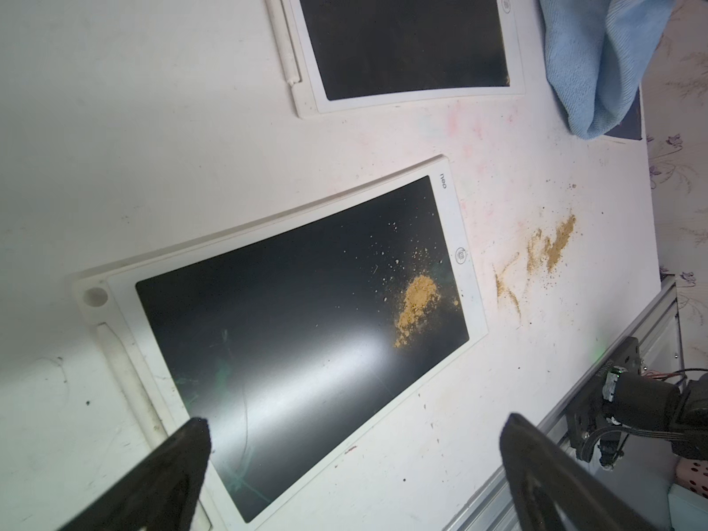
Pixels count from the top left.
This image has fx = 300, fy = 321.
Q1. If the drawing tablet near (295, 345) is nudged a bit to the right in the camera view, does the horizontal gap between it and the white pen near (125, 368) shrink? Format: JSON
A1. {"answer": "no"}

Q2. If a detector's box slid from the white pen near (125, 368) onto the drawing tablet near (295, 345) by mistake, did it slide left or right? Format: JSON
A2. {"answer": "right"}

